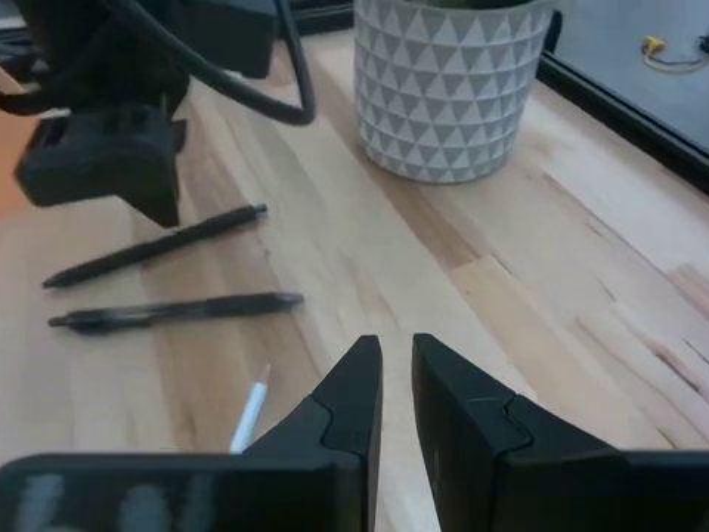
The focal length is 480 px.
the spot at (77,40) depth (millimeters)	204
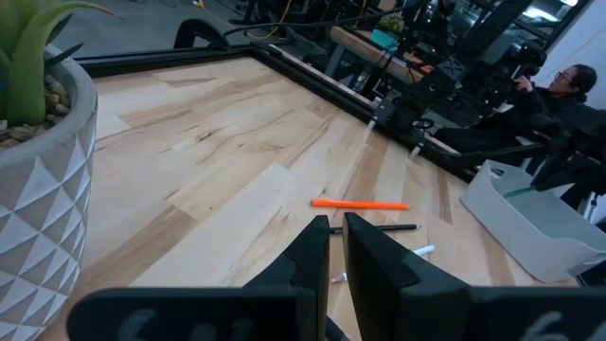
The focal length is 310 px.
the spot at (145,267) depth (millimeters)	210
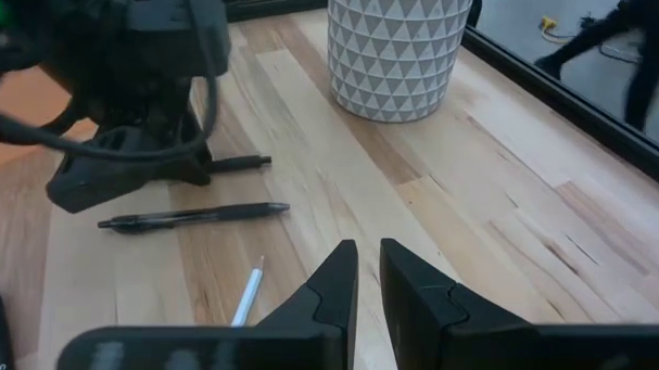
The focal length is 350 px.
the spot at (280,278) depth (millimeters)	244
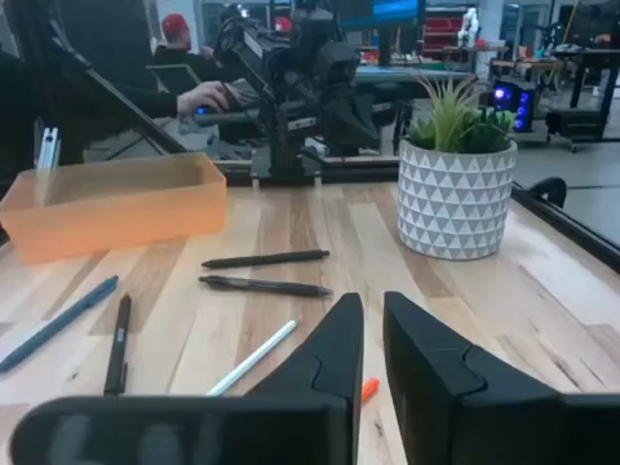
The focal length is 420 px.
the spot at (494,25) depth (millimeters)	4451
